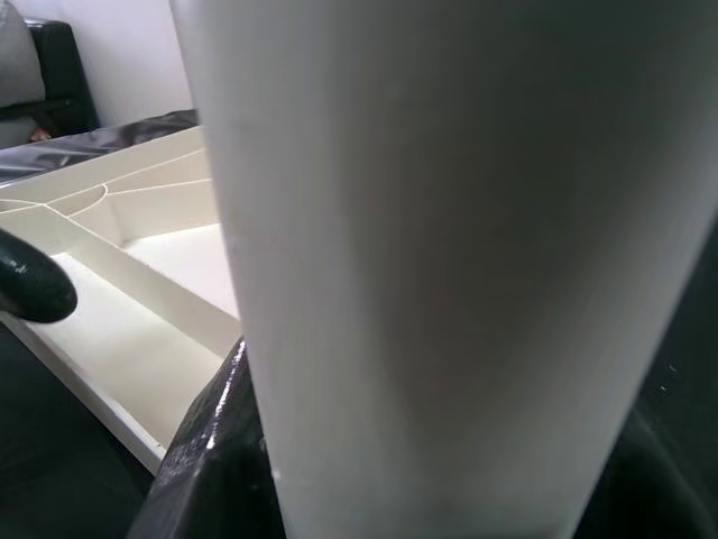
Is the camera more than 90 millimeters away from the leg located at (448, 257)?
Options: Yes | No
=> No
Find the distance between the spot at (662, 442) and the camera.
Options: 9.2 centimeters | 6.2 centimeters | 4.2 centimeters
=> 6.2 centimeters
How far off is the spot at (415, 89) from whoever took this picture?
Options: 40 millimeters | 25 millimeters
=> 40 millimeters
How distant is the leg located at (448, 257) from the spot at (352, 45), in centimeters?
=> 2.1 centimeters
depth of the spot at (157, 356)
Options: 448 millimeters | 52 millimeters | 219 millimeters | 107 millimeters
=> 219 millimeters
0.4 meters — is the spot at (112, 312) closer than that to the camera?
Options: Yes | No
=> Yes
